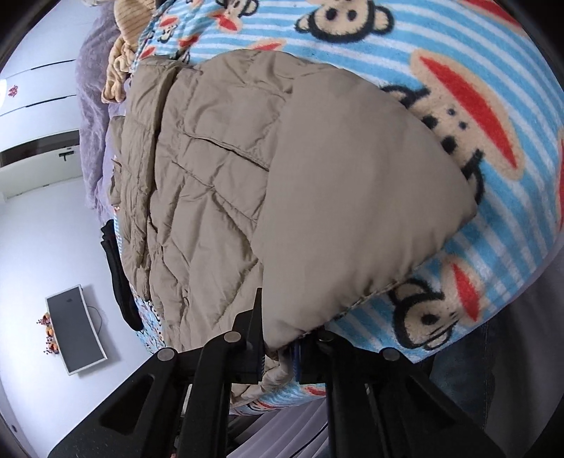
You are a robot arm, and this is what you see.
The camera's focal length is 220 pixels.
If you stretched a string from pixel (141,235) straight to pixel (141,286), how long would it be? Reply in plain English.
Roughly 6.2 inches in a straight line.

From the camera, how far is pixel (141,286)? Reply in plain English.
That's 17.0 inches.

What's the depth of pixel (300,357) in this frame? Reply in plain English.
The depth is 2.9 inches.

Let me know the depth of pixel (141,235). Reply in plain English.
13.8 inches from the camera.

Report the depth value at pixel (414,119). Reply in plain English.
Its depth is about 2.4 inches.

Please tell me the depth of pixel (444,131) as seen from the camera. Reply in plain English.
Roughly 2.8 inches.

